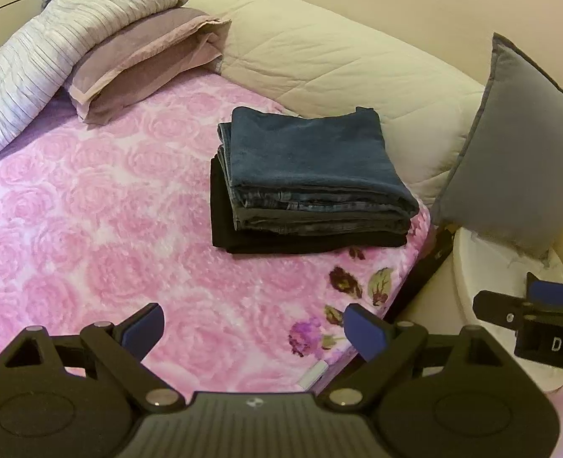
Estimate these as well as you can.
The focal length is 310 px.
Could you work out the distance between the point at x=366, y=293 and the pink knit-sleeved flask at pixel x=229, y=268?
There isn't a pink knit-sleeved flask in this view.
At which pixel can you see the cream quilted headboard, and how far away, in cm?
x=328, y=60, 66.9 cm
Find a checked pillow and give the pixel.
I can't spot any checked pillow.
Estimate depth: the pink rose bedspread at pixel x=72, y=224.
Approximately 48.6 cm.
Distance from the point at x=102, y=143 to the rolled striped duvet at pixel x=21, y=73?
Approximately 32.7 cm.
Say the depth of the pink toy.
I can't spot any pink toy.
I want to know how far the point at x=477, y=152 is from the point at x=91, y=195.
Approximately 78.6 cm.
